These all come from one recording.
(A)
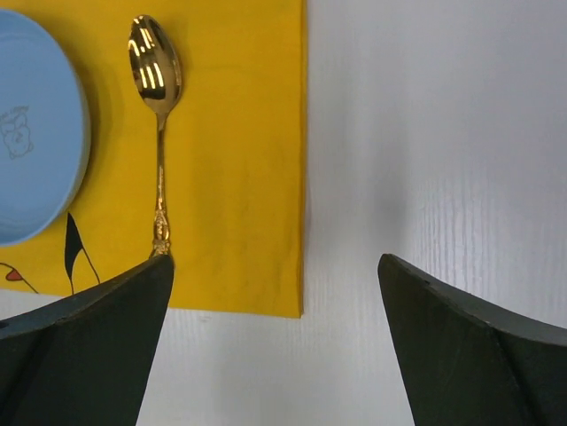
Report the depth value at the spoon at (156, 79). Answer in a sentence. The spoon at (156, 79) is at a depth of 25.5 cm.
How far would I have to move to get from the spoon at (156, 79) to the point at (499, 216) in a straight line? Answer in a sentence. The spoon at (156, 79) and the point at (499, 216) are 25.6 cm apart.
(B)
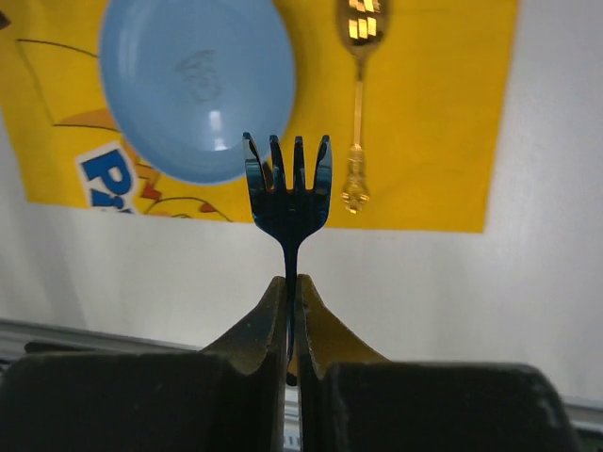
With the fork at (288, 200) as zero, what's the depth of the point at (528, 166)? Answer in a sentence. The point at (528, 166) is farther from the camera than the fork at (288, 200) by 18.5 cm.
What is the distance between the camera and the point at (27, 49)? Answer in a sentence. Measured from the camera, the point at (27, 49) is 39.4 cm away.
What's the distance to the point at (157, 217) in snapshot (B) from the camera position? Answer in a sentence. The point at (157, 217) in snapshot (B) lies at roughly 43.6 cm from the camera.
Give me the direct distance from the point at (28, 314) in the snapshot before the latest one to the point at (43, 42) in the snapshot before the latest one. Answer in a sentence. distance from the point at (28, 314) in the snapshot before the latest one to the point at (43, 42) in the snapshot before the latest one is roughly 30.1 cm
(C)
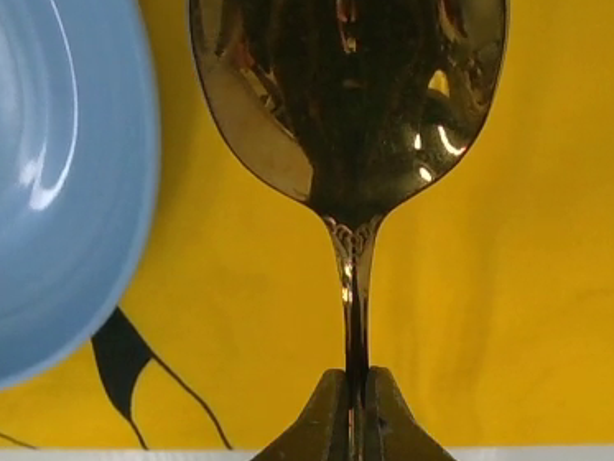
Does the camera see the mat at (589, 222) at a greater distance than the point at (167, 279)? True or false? false
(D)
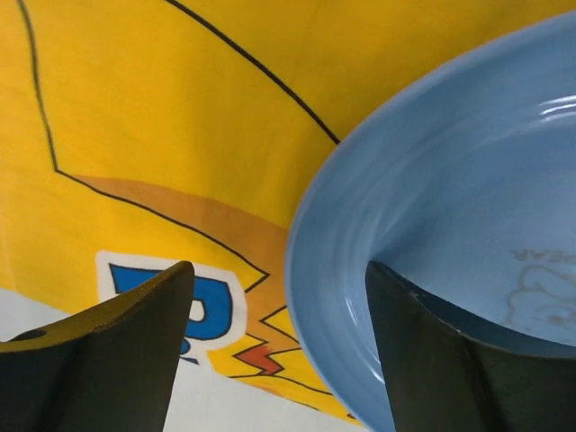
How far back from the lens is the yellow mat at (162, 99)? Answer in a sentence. Seen from the camera, the yellow mat at (162, 99) lies at a depth of 12.5 cm.
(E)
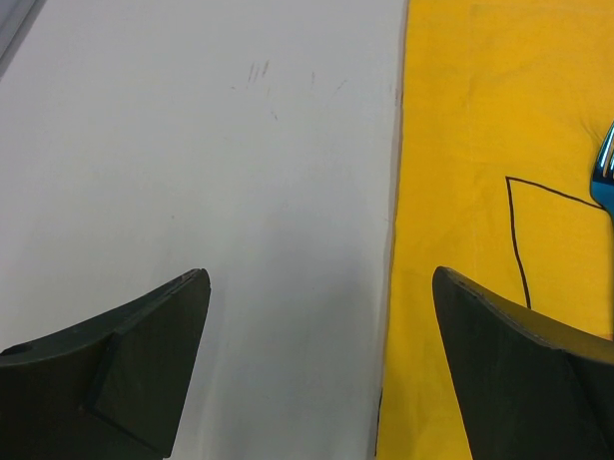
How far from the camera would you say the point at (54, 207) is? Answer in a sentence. From the lens, the point at (54, 207) is about 21.5 cm away.
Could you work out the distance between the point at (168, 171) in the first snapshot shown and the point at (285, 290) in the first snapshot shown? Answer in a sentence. The point at (168, 171) in the first snapshot shown and the point at (285, 290) in the first snapshot shown sit about 13.4 cm from each other.
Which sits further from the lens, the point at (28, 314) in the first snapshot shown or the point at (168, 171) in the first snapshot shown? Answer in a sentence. Of the two, the point at (168, 171) in the first snapshot shown and the point at (28, 314) in the first snapshot shown, the farther is the point at (168, 171) in the first snapshot shown.
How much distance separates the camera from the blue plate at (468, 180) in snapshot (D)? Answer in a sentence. The blue plate at (468, 180) in snapshot (D) appears at a camera distance of 11.9 cm.
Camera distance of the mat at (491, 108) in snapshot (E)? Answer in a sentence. The mat at (491, 108) in snapshot (E) is at a depth of 23.9 cm.
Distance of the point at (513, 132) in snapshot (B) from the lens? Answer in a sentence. The estimated depth of the point at (513, 132) in snapshot (B) from the camera is 30.4 cm.
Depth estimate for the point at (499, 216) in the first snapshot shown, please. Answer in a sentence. The point at (499, 216) in the first snapshot shown has a depth from the camera of 22.1 cm.
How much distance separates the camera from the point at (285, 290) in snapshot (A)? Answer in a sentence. The depth at the point at (285, 290) in snapshot (A) is 26.1 cm.
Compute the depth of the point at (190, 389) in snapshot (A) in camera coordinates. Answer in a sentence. The depth of the point at (190, 389) in snapshot (A) is 28.9 cm.
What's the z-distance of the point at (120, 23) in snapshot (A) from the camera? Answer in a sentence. From where the picture was taken, the point at (120, 23) in snapshot (A) is about 28.6 cm away.
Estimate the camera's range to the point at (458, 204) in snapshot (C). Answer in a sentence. Along the camera's viewing axis, the point at (458, 204) in snapshot (C) is 18.3 cm out.
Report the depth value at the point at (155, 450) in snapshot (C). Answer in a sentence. The z-distance from the camera to the point at (155, 450) in snapshot (C) is 24.4 cm.
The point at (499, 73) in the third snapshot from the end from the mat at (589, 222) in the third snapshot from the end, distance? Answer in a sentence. The distance of the point at (499, 73) in the third snapshot from the end from the mat at (589, 222) in the third snapshot from the end is about 8.9 cm.
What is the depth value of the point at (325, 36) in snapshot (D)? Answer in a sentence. The point at (325, 36) in snapshot (D) sits 10.5 cm from the camera.
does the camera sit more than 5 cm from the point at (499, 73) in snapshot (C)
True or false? true
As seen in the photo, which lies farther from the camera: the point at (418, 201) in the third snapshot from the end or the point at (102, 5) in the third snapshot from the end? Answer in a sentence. Of the point at (418, 201) in the third snapshot from the end and the point at (102, 5) in the third snapshot from the end, the one with the larger depth is the point at (418, 201) in the third snapshot from the end.
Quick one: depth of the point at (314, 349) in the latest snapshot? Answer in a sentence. In camera coordinates, the point at (314, 349) in the latest snapshot has a depth of 18.2 cm.
